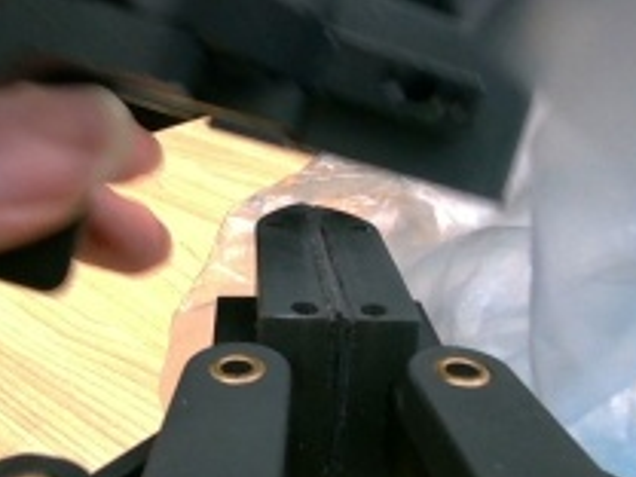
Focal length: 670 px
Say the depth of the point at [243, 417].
7.5 cm
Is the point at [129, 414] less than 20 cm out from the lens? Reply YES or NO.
NO
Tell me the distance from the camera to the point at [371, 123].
7.6 cm
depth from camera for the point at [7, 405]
28.9 cm
